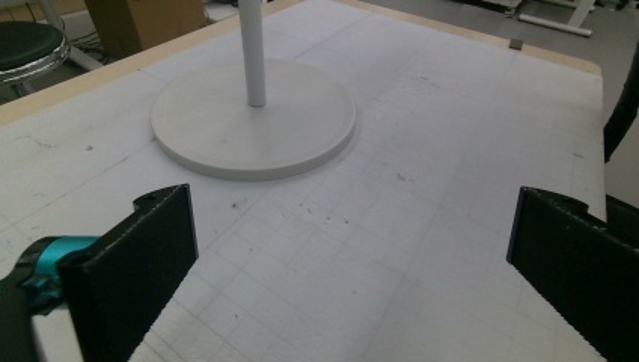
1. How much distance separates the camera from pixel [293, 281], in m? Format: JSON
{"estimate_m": 0.219}
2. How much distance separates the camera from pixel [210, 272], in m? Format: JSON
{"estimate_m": 0.219}
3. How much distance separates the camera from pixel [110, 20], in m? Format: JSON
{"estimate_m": 1.490}
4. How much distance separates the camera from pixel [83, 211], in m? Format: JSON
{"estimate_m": 0.246}
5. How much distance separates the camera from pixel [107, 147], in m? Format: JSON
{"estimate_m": 0.299}
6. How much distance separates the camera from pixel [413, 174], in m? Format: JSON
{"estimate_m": 0.303}
